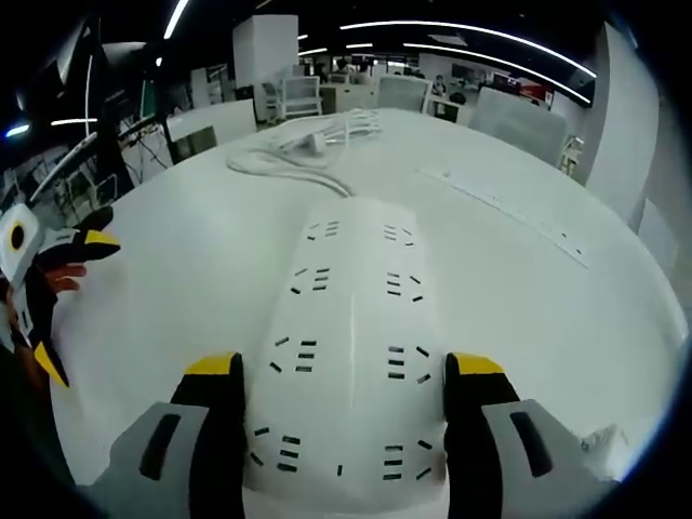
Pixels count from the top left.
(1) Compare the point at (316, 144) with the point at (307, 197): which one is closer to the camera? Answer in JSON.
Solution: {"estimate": "point at (307, 197)"}
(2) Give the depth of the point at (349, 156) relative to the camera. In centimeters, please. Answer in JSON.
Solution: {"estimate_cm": 33.9}
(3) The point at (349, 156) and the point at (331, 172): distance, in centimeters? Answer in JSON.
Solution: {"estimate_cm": 7.0}
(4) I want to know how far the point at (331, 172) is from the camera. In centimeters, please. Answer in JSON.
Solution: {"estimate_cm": 29.3}
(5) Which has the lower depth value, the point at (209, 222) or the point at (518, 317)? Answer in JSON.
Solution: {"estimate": "point at (518, 317)"}
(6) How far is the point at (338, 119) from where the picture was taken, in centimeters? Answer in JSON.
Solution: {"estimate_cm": 36.8}
